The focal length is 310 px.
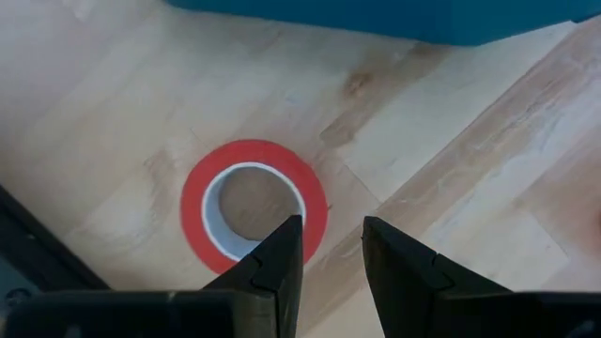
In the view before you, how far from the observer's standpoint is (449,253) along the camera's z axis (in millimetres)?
159

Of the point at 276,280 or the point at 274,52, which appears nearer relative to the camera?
the point at 276,280

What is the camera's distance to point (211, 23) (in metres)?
0.143

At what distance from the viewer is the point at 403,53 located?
0.148 metres

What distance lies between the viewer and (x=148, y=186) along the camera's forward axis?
0.149 metres

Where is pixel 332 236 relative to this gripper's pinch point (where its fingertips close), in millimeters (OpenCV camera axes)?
(5, 14, 46)

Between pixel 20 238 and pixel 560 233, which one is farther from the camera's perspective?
pixel 560 233

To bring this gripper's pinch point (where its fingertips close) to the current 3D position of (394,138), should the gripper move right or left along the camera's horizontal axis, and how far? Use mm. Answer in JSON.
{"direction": "right", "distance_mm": 36}

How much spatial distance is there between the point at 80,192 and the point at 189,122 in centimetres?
6.4

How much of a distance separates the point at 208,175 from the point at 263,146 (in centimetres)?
2.9

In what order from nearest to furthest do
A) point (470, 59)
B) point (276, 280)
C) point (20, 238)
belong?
point (276, 280), point (20, 238), point (470, 59)

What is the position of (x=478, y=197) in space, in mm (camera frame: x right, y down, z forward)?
(91, 13, 156)

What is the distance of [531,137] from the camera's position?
15.4cm

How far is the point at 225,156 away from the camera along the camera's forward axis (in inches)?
5.60

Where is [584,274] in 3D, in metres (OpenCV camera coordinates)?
(0.152, 0.056, 0.163)

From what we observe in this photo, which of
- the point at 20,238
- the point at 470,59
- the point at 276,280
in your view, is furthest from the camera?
the point at 470,59

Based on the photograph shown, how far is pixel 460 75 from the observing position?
0.150 metres

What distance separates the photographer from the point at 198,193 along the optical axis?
14.3 cm

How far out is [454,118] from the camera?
5.98 inches

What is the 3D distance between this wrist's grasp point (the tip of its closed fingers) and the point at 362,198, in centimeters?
4.9

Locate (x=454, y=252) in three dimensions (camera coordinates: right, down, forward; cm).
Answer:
(8.0, 4.2, 15.9)

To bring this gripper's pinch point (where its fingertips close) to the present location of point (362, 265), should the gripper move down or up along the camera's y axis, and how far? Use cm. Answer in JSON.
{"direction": "down", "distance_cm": 3.0}

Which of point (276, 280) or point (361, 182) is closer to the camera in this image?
point (276, 280)

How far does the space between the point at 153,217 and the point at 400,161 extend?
0.127 m

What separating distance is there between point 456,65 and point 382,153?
0.057 m

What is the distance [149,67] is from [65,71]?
0.040m

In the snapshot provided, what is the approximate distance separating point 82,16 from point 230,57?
7.1 centimetres
